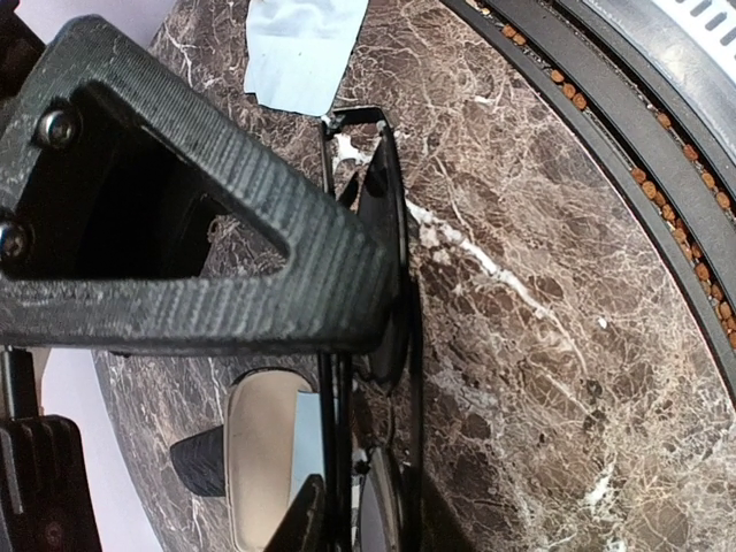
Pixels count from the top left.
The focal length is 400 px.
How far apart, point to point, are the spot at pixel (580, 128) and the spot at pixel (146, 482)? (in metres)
~0.634 m
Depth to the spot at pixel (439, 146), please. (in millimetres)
~211 mm
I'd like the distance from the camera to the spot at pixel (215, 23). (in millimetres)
~350 mm
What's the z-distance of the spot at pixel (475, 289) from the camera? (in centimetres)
~20.2 cm
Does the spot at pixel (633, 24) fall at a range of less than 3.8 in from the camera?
No
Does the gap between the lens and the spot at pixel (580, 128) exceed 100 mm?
Yes
